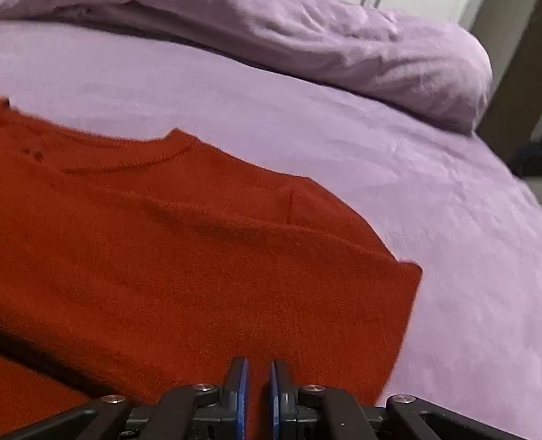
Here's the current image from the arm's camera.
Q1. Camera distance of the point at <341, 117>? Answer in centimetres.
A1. 51.8 centimetres.

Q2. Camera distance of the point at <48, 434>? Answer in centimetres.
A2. 6.5 centimetres.

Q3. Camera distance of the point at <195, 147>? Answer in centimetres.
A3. 29.5 centimetres.

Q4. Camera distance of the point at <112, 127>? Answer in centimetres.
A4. 31.0 centimetres.

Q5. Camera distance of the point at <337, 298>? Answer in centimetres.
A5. 19.5 centimetres.

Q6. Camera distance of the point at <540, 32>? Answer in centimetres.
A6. 254.8 centimetres.

